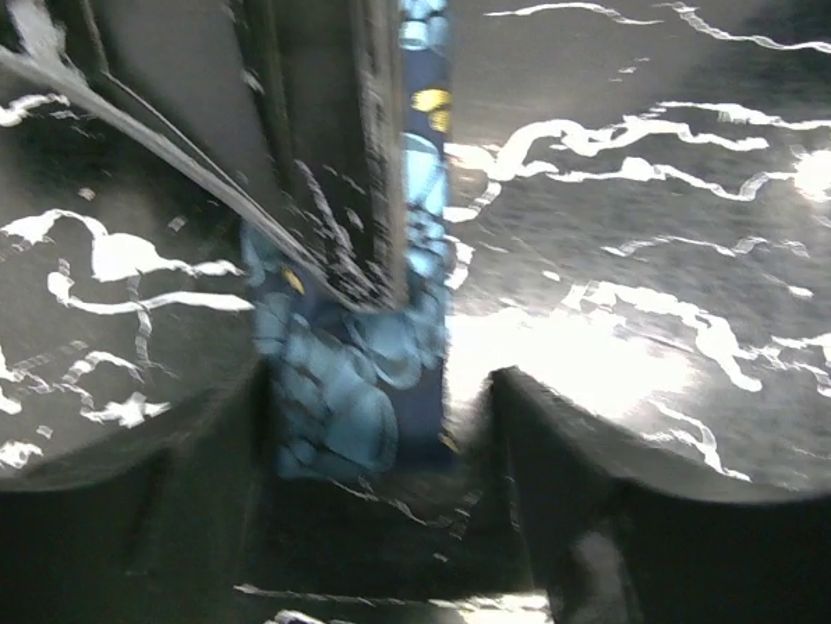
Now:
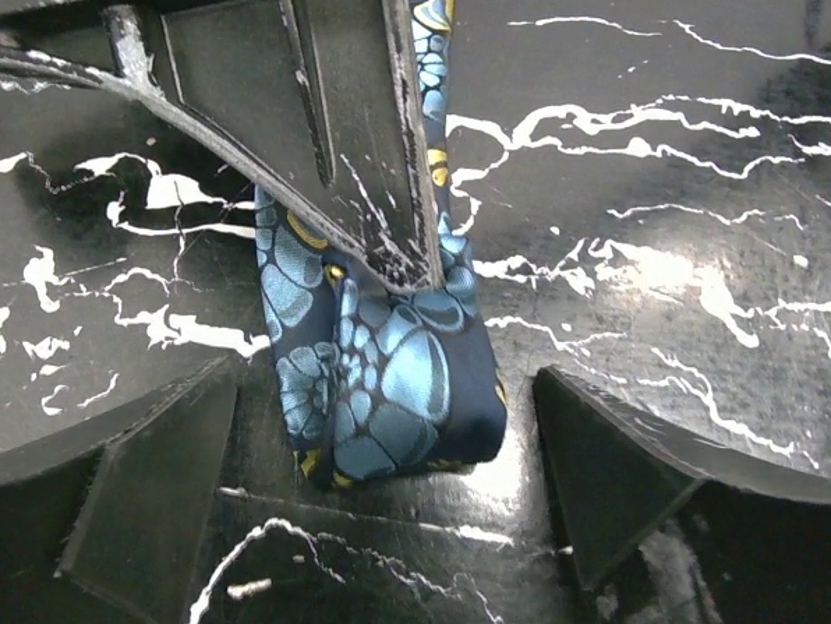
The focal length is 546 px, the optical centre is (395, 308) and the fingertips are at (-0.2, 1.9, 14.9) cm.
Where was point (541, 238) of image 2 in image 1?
[537, 285]
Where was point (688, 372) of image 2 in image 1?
[689, 422]
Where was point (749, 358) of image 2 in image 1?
[750, 402]
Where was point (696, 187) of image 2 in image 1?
[698, 215]
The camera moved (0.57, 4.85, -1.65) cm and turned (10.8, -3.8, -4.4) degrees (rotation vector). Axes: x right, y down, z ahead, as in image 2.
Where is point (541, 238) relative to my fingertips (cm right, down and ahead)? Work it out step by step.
Same point in image 1: (537, 285)
Lens distortion: small
Without the rotation = (537, 285) rotated by (-10.8, 3.8, 4.4) degrees = (576, 402)
Parallax in y = 402 - 238 = 164 px
Pixels from centre = 402 - 308 = 94 px
Depth = (focal length × move down - pixels from centre × move ahead) / parallax = (546 × 4.85 - 94 × (-1.65)) / 164 = (2648.1 - (-155.1)) / 164 = 2803.2 / 164 = 17.1 cm
Right of the camera = (x - centre x) × depth / focal length = (541 - 395) × 17.1 / 546 = 4.6 cm
Down from the camera = (y - centre y) × depth / focal length = (238 - 308) × 17.1 / 546 = -2.2 cm
Offset = (right, down, depth) - fingertips = (4.6, -2.2, 17.1) - (-0.2, 1.9, 14.9) = (4.8, -4.1, 2.2) cm
Between the fingers? no
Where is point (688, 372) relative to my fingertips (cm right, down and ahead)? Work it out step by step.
Same point in image 1: (689, 422)
Lens distortion: small
Without the rotation = (689, 422) rotated by (-10.8, 3.8, 4.4) degrees = (744, 569)
Parallax in y = 569 - 372 = 197 px
Pixels from centre = 569 - 308 = 261 px
Depth = (focal length × move down - pixels from centre × move ahead) / parallax = (546 × 4.85 - 261 × (-1.65)) / 197 = (2648.1 - (-430.65)) / 197 = 3078.75 / 197 = 15.6 cm
Right of the camera = (x - centre x) × depth / focal length = (688 - 395) × 15.6 / 546 = 8.4 cm
Down from the camera = (y - centre y) × depth / focal length = (372 - 308) × 15.6 / 546 = 1.8 cm
Offset = (right, down, depth) - fingertips = (8.4, 1.8, 15.6) - (-0.2, 1.9, 14.9) = (8.6, -0.1, 0.7) cm
Between the fingers? no
